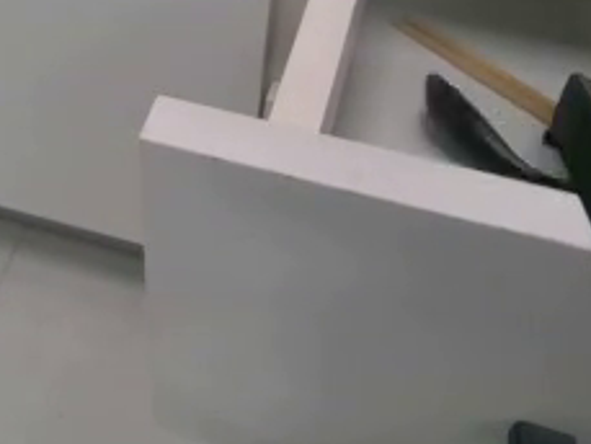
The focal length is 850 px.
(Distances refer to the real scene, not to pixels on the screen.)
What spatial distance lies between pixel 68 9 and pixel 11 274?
42.1 cm

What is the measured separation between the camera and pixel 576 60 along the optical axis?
534 mm

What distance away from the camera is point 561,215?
22.5 cm

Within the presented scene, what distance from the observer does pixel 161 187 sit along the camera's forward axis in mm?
237

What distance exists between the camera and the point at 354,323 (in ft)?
0.910

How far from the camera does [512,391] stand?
0.953 feet

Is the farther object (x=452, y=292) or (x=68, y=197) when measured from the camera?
(x=68, y=197)

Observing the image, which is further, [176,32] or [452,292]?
[176,32]

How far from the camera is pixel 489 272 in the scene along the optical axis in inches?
9.37

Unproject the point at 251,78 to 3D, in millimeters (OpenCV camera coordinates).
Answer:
(-30, -94, 543)

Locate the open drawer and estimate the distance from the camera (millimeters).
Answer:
(321, 231), 238 millimeters

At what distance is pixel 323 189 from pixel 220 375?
5.18 inches

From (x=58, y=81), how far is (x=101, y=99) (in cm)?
3.4

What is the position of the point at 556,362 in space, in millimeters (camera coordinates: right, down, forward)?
(77, 42, 269)

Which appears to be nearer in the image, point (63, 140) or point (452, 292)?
point (452, 292)

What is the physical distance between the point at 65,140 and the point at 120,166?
0.156ft

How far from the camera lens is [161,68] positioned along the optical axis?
1.803ft

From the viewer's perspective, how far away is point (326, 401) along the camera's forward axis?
0.329 m
